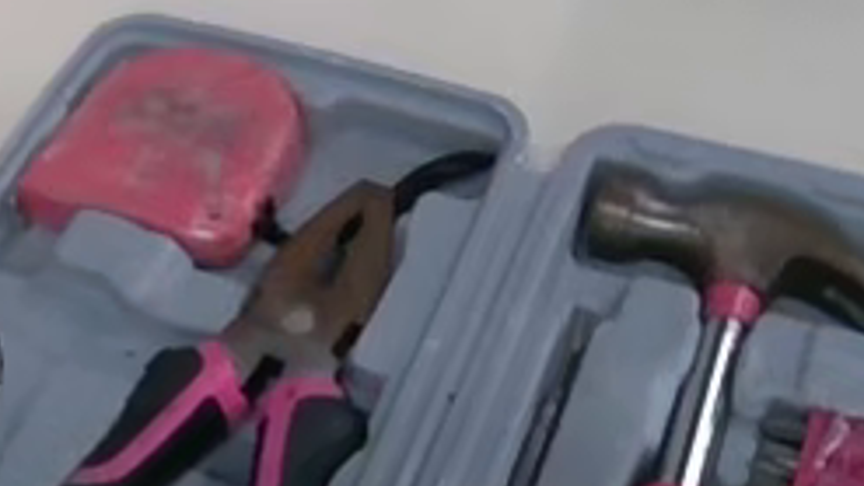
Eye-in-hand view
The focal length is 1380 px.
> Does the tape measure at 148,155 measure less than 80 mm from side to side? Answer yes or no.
Yes.
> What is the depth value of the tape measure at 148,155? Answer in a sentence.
From the viewpoint of this photo, the tape measure at 148,155 is 330 mm away.
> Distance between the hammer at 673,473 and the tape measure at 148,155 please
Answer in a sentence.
In the real scene, the hammer at 673,473 and the tape measure at 148,155 are separated by 143 mm, point to point.
